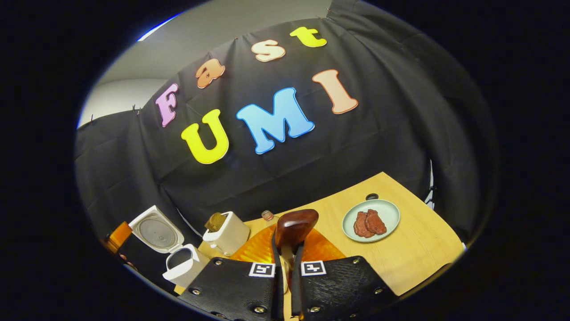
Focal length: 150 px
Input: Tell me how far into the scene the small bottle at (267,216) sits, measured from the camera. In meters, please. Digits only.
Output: 0.401
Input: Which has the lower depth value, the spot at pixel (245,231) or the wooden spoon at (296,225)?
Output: wooden spoon at (296,225)
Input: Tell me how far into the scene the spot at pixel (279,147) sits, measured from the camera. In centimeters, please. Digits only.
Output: 76.6
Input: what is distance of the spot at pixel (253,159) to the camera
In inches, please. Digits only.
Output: 31.2
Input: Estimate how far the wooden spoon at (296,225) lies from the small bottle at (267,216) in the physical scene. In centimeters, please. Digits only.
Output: 34.8
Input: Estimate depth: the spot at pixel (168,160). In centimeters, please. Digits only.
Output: 76.6
